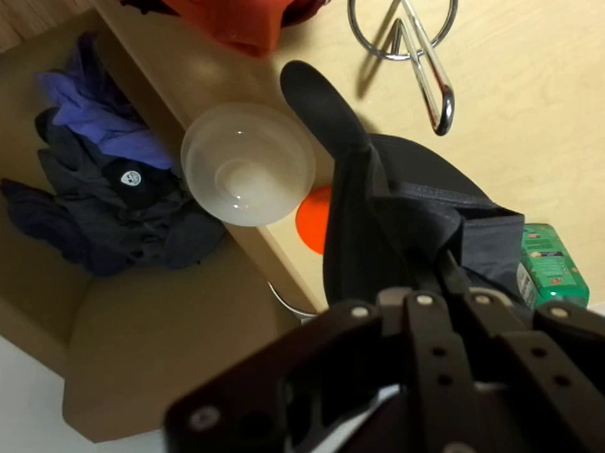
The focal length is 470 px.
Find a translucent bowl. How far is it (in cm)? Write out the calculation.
Location: (247, 165)
Edge pixels: (196, 119), (298, 205)
Span in pixels = √((298 - 196)² + (205 - 119)²) = 133 px
Real span ≈ 18.8 cm
Distance from the camera = focal length × real span / span in pixels = 470 × 18.8 / 133 = 66.4 cm
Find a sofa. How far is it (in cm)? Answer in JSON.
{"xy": [171, 349], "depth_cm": 101.5}
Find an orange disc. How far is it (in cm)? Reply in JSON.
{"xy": [314, 219], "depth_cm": 74.4}
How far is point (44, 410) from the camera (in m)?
1.128
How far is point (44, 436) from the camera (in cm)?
110.8
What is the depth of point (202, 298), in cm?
106.0
